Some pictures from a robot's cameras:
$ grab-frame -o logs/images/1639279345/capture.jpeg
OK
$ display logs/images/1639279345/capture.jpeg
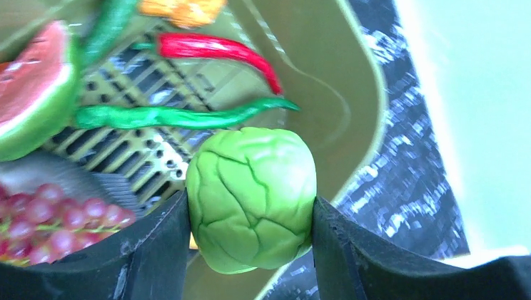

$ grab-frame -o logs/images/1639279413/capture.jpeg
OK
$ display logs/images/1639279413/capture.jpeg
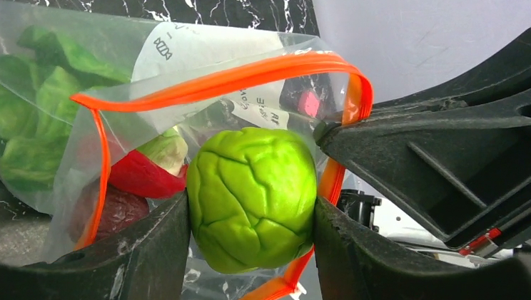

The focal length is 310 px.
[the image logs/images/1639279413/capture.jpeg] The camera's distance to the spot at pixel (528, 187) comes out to 134mm.
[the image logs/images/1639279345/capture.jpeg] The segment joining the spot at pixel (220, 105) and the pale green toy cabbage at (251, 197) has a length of 261mm.
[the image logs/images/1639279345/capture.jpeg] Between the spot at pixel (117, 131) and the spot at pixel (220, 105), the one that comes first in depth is the spot at pixel (117, 131).
